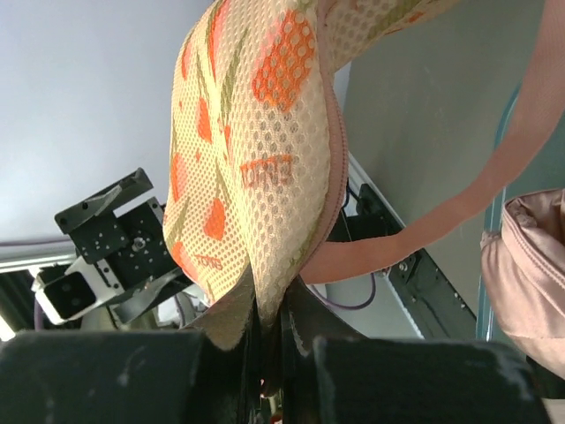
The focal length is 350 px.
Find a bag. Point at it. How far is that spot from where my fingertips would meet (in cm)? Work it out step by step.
Where the fingertips would meet: at (273, 262), depth ≈ 14.9 cm
Bag: at (523, 256), depth ≈ 21.0 cm
Forward = object depth - fingertip depth = 21.0 - 14.9 = 6.1 cm
Right of the fingertips ≈ 15.2 cm
Down from the fingertips ≈ 0.5 cm
Distance = √(forward² + right² + down²) = √(6.1² + 15.2² + 0.5²) = 16.4 cm
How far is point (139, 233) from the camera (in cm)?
34.5
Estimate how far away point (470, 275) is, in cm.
42.3
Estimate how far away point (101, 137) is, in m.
0.683
